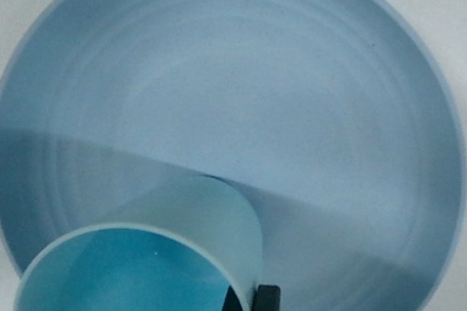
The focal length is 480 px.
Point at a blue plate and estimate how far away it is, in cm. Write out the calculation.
Position in the image: (236, 60)
Opposite edges: (8, 68), (463, 195)
Span in the image = sqrt((463 - 8)^2 + (195 - 68)^2) = 472 px
True span: about 19.6 cm
Depth = focal length * true span / span in the image = 480 * 19.6 / 472 = 19.9 cm
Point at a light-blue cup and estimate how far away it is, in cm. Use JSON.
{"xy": [140, 278], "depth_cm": 19.8}
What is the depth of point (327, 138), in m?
0.207
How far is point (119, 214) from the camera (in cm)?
14.3
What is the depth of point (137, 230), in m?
0.198
